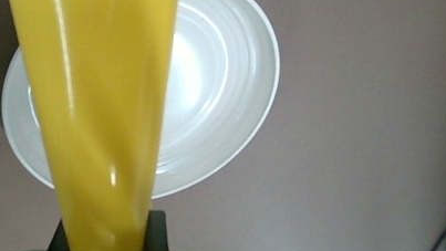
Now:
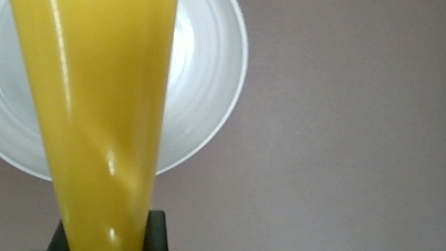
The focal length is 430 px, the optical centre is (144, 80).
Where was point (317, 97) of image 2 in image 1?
[328, 112]
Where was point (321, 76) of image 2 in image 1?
[333, 94]
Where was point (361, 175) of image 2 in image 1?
[361, 180]
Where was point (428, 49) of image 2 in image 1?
[428, 67]
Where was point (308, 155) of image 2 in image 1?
[316, 164]
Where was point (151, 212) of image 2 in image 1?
on the gripper
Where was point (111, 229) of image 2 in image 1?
moved
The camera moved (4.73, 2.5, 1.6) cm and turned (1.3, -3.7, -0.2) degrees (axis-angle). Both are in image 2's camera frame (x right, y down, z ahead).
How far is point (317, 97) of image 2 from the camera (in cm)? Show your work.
Same point in image 1: (328, 112)
Lens distortion: small
Corrected for the turn = (328, 112) rotated by (-1.3, 3.7, 0.2) degrees = (362, 124)
Parallax in x = 362 - 317 = 45 px
Pixels from centre = 362 - 144 = 218 px
Depth = (focal length * move right - pixels from centre * move ahead) / parallax = (430 * 4.73 - 218 * 1.6) / 45 = (2033.9 - 348.8) / 45 = 1685.1 / 45 = 37.4 cm
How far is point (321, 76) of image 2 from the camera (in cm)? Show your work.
Same point in image 1: (333, 94)
Lens distortion: small
Corrected for the turn = (333, 94) rotated by (-1.3, 3.7, 0.2) degrees = (367, 105)
Parallax in x = 367 - 321 = 46 px
Pixels from centre = 367 - 144 = 223 px
Depth = (focal length * move right - pixels from centre * move ahead) / parallax = (430 * 4.73 - 223 * 1.6) / 46 = (2033.9 - 356.8) / 46 = 1677.1 / 46 = 36.5 cm
